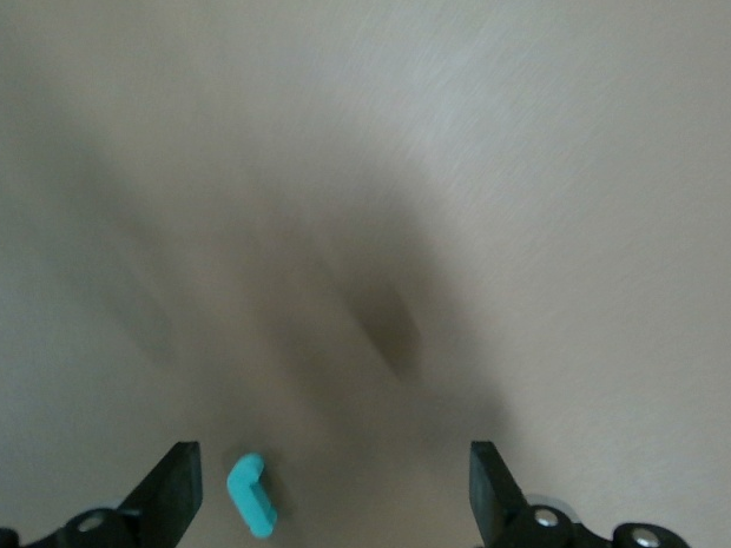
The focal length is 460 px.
Does the point at [660, 186] fall at a range of less than 70 mm from the camera?
Answer:
no
How far off is the point at [160, 404] from whoever took this picture? Tell me briefly.
Answer:
It's about 185 mm away.
Need depth of the point at [147, 355] from the camera. Tell me briefly.
Answer:
The point at [147, 355] sits about 180 mm away.
how far away is the point at [640, 365] from the camera in this shot
Tell me briefly.
Answer:
That's 173 mm.
Is the point at [2, 330] less than 86 mm from the camera?
Answer:
no
What distance separates the point at [520, 187] from the camera? Tell me briefly.
Answer:
161 mm or so.
